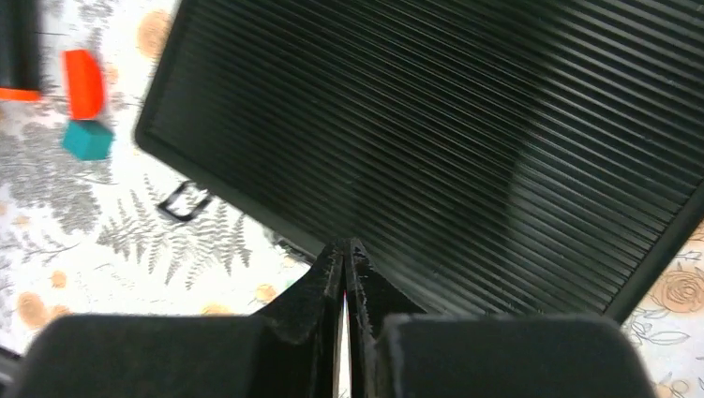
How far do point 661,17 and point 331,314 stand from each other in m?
0.194

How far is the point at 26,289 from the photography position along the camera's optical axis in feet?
1.305

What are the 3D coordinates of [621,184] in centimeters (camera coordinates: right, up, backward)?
(12.4, 0.7, -18.7)

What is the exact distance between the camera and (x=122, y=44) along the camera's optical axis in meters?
0.325

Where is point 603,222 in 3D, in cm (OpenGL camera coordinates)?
(11.9, -1.1, -19.1)

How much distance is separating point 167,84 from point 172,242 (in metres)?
0.149

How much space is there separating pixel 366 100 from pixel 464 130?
0.053 meters

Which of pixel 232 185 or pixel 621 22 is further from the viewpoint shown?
pixel 232 185

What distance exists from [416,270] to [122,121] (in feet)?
0.907

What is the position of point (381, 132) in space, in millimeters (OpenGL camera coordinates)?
(16, 35, -213)

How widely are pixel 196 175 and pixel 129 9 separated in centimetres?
17.4

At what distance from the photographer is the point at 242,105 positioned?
0.762 feet

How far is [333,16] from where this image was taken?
211 millimetres

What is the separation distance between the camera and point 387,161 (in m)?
0.215

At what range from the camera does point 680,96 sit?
0.577 feet

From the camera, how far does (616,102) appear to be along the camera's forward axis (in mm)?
183

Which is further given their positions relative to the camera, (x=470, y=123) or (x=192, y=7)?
(x=192, y=7)

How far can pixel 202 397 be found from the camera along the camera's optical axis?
0.030m

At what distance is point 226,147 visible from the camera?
23.9cm

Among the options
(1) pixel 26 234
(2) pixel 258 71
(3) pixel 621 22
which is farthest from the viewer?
(1) pixel 26 234

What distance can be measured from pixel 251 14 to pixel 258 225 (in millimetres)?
155

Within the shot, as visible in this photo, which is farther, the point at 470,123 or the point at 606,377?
the point at 470,123

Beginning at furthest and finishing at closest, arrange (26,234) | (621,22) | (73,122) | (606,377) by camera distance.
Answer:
(26,234) > (73,122) > (621,22) > (606,377)
